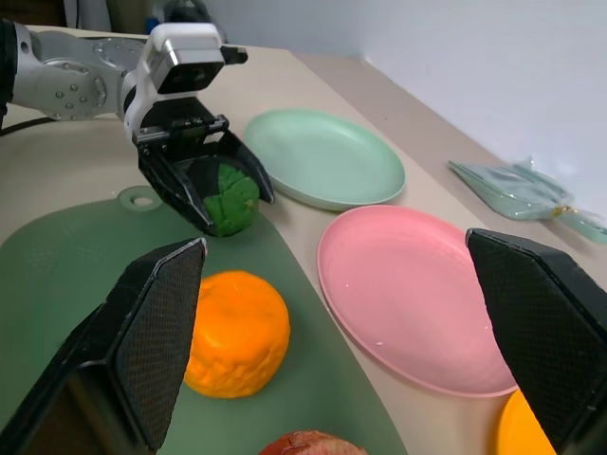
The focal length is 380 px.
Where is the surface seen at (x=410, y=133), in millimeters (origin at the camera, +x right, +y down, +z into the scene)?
(186, -156, 623)

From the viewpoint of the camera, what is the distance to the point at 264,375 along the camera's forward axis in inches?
8.74

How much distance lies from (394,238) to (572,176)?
314 millimetres

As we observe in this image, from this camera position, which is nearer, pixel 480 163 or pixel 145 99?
pixel 145 99

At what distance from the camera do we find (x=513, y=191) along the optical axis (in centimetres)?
48.2

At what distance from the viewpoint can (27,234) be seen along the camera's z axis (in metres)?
0.280

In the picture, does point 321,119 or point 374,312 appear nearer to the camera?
point 374,312

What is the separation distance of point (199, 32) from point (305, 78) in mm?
477

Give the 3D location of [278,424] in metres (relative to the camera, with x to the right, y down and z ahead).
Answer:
(-0.012, 0.118, 0.222)

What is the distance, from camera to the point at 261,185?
0.312m

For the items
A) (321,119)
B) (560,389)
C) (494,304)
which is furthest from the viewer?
(321,119)

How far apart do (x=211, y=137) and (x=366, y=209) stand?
0.171 meters

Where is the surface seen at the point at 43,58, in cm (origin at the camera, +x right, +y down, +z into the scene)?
(-19.0, -12.5, 27.6)

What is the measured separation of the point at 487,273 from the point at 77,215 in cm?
31.1

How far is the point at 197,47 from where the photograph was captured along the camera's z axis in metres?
0.239

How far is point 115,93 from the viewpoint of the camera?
1.008ft

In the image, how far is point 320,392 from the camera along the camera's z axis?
244mm

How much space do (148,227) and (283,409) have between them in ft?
0.592

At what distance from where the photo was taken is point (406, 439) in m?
0.237

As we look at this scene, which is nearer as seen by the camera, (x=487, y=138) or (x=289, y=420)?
(x=289, y=420)

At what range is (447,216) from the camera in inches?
17.73

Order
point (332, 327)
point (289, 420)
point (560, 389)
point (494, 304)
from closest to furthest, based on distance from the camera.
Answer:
point (560, 389) < point (494, 304) < point (289, 420) < point (332, 327)

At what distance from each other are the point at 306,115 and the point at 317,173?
12.6 centimetres
